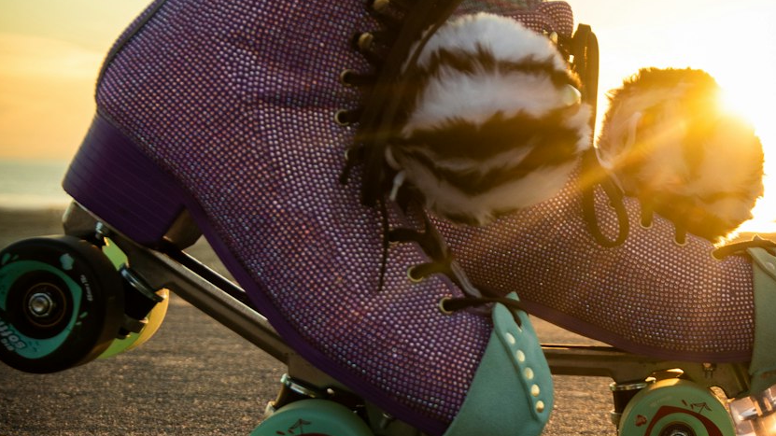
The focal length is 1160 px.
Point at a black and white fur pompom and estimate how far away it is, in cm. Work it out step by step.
Pixel: (490, 119)
Edges: (459, 220), (518, 24)
Apparent size = sqrt((518 - 459)**2 + (220 - 24)**2) = 205 px
Actual size ~ 8.9 cm
Depth = focal length * actual size / apparent size = 1160 * 8.9 / 205 = 50.4 cm
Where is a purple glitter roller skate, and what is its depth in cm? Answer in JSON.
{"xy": [660, 304], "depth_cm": 59.3}
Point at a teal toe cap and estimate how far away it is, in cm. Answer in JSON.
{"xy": [499, 403], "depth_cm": 48.0}
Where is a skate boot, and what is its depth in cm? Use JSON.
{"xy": [312, 161], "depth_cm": 51.8}
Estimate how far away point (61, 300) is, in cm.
54.1
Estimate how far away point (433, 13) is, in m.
0.522
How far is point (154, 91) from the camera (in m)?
0.536
